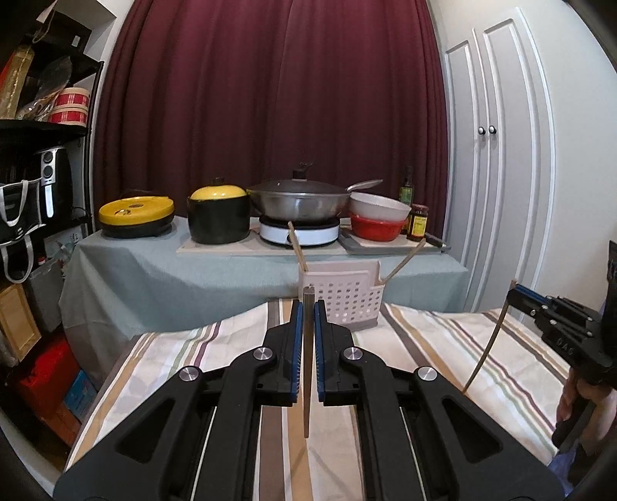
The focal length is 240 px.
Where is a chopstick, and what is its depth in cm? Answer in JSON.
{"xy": [290, 225], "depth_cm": 42.5}
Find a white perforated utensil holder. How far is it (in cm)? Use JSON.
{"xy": [346, 286], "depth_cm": 47.5}
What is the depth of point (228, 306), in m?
0.597
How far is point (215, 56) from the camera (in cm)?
80.0
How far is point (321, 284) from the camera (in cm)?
46.6
